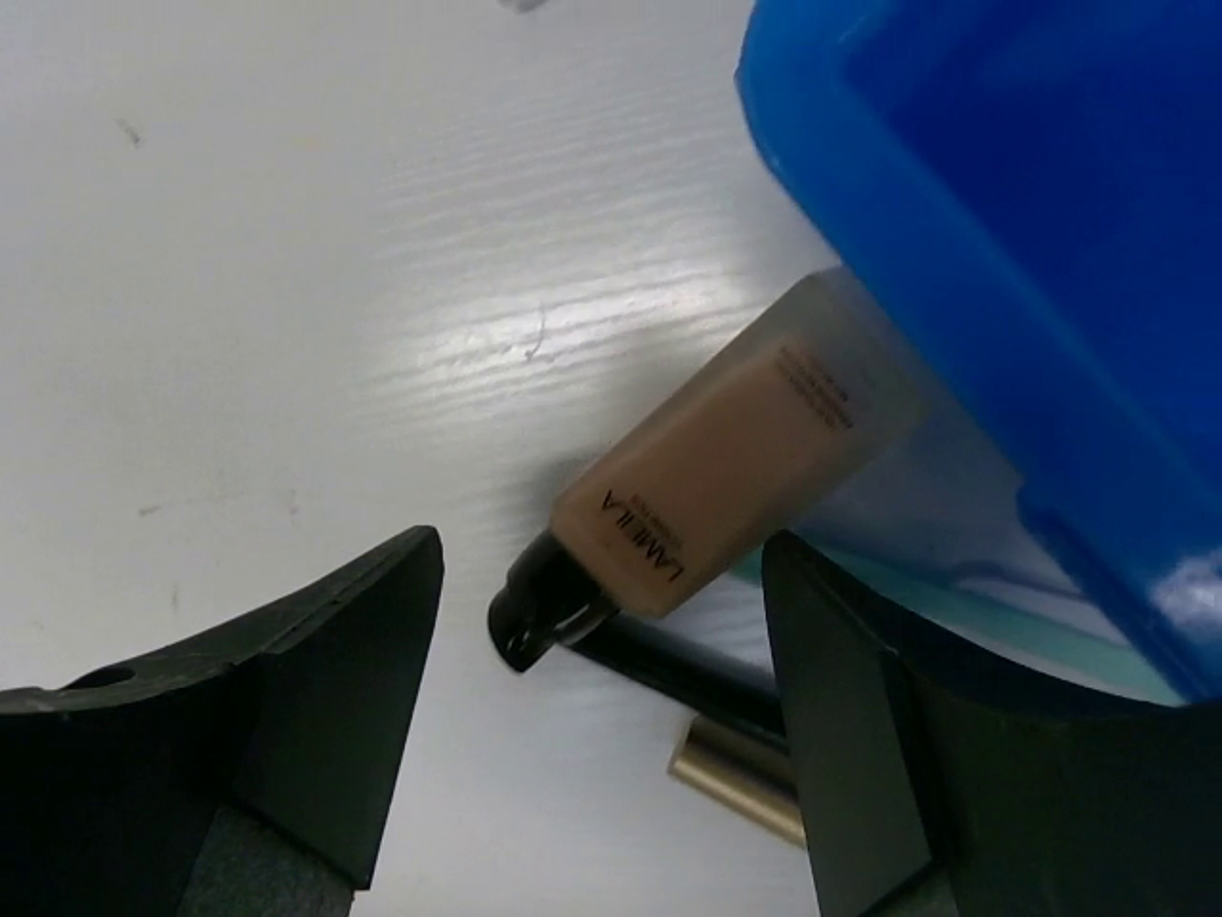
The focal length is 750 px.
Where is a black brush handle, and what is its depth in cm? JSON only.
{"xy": [690, 679], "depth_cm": 17.3}
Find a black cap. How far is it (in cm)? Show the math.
Pixel: (547, 597)
Opposite edges: (509, 572), (567, 642)
Apparent size = sqrt((567 - 509)**2 + (642 - 572)**2) = 91 px
True size ~ 1.9 cm
Depth = focal length * true size / apparent size = 750 * 1.9 / 91 = 15.7 cm
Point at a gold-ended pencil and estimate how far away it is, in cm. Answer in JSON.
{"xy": [736, 780], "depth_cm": 17.1}
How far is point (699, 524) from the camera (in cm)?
13.7
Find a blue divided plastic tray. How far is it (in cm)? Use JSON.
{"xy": [995, 249], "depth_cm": 7.1}
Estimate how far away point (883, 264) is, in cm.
7.3
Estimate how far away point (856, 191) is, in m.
0.072
